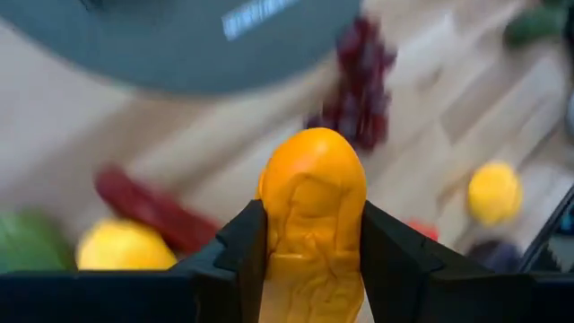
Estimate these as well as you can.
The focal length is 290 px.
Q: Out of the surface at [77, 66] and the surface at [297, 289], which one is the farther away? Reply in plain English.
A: In this photo, of the surface at [77, 66] and the surface at [297, 289], the more distant one is the surface at [77, 66].
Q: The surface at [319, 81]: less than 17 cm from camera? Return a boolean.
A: False
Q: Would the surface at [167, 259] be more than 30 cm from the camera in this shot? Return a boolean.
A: False
